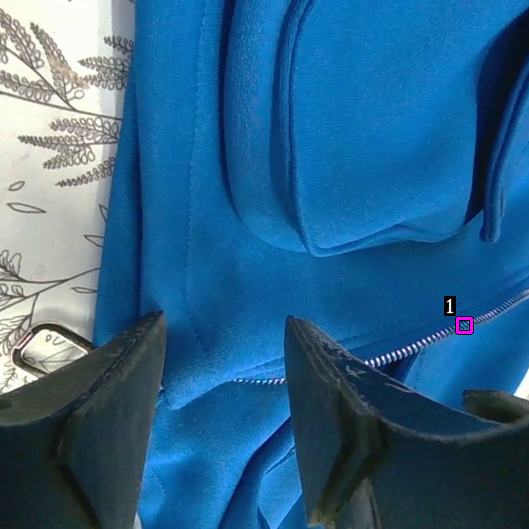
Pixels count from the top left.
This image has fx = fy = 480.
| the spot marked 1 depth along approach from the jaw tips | 3.7 cm |
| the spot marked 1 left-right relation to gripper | Right |
